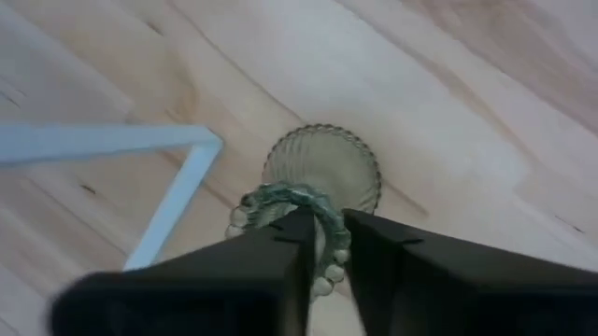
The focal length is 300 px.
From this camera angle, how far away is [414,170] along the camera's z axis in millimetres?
154

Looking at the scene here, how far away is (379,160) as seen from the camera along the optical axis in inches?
6.11

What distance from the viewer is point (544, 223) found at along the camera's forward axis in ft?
0.49

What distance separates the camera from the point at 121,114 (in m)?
0.17

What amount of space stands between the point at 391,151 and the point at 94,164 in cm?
17.5

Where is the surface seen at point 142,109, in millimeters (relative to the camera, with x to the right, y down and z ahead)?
(-90, -34, 172)

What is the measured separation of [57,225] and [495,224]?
0.866 feet

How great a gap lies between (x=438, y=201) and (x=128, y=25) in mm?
190

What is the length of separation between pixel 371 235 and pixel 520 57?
122 millimetres

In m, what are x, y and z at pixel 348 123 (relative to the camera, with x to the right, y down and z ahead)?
(0.025, -0.023, 0.154)

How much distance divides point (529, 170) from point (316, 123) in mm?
106

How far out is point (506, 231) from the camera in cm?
15.3

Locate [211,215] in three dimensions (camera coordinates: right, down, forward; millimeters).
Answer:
(-52, 27, 178)

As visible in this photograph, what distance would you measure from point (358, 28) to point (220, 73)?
0.07m

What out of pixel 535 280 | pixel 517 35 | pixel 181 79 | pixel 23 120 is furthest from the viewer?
pixel 23 120

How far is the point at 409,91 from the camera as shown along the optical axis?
147mm

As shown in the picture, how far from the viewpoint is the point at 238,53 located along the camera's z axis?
0.16 meters

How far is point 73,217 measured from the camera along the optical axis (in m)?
0.20

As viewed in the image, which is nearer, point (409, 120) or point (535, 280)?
point (535, 280)

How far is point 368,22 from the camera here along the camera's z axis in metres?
0.14

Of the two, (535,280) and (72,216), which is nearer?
(535,280)

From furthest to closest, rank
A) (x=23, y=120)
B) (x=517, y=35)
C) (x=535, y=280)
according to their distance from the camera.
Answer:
1. (x=23, y=120)
2. (x=517, y=35)
3. (x=535, y=280)

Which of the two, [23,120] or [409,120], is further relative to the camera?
[23,120]
